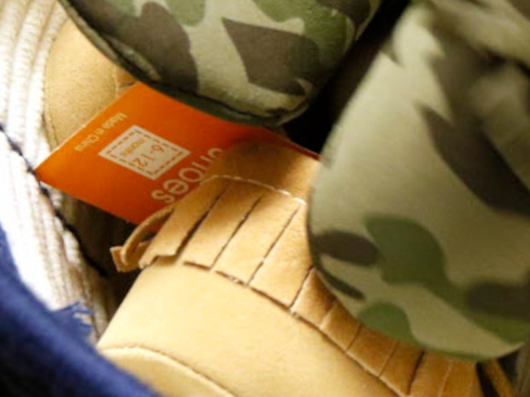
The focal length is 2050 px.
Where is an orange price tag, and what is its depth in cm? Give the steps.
Pixel: (141, 151)
Edges: (37, 176), (302, 149)
Size in the image = √((302 - 37)² + (176 - 149)²) = 266 px
Actual size ≈ 5.2 cm
Distance from the camera = focal length × actual size / size in the image = 2050 × 5.2 / 266 = 40.1 cm
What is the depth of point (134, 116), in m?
0.392
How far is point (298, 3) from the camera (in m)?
0.383
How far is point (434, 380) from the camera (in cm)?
37.9
